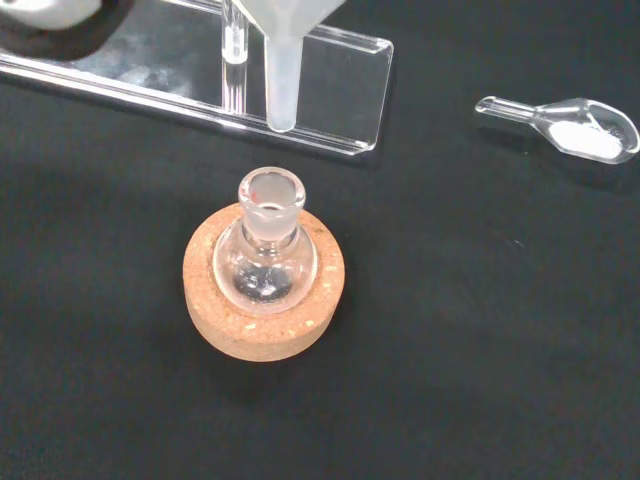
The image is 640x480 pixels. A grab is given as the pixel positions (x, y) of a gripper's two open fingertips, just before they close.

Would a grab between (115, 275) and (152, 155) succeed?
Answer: No

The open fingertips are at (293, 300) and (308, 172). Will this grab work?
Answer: Yes

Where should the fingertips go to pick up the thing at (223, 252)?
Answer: [[169, 268], [361, 215]]

